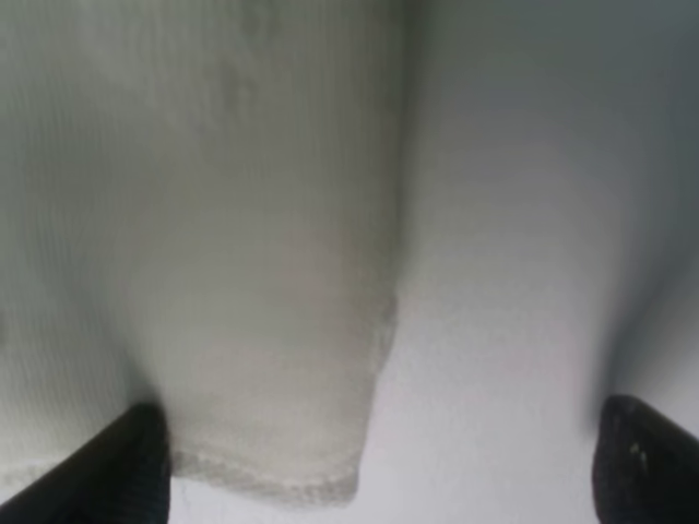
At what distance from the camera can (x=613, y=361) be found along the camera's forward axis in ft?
0.405

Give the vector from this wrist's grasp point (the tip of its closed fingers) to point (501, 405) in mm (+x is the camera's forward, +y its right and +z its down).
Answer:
(4, 25, -3)

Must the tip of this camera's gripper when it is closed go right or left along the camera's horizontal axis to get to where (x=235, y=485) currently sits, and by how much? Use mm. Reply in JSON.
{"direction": "left", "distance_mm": 28}

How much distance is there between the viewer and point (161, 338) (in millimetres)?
120

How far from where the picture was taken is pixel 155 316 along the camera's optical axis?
11.8 cm

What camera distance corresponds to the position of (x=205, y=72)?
0.330ft

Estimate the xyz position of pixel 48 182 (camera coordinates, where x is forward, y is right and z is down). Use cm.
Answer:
(10.8, -4.9, -1.3)

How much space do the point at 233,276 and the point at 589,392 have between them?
0.070 m

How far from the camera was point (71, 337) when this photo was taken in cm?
12.0

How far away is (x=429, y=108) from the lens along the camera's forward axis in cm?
10.2

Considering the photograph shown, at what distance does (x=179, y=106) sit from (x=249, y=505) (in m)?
0.083

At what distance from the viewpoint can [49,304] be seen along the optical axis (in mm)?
117

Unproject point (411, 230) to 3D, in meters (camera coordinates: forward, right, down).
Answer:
(0.111, 0.009, -0.006)

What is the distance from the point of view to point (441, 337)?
0.393ft

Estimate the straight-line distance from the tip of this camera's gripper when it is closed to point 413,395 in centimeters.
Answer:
1.0

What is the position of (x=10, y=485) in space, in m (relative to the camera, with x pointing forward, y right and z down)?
(0.132, -0.068, 0.043)

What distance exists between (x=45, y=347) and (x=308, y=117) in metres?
0.064

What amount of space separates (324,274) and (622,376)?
0.194 ft

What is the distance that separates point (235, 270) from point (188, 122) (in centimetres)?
2.6

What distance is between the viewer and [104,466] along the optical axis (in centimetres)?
9.7

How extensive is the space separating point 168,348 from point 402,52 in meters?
0.066
